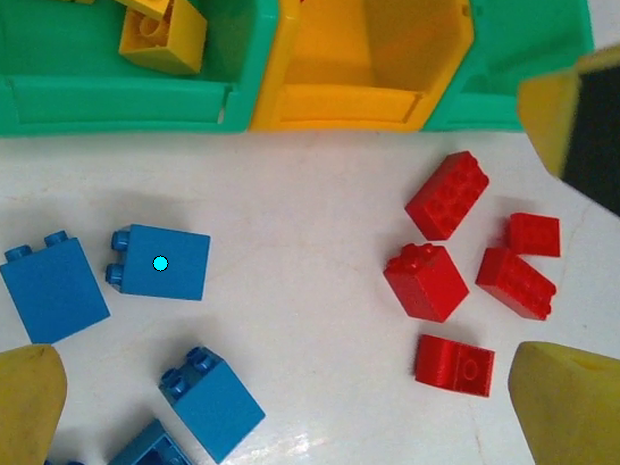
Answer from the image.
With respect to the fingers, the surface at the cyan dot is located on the left.
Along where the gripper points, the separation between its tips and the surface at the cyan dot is 10.4 centimetres.
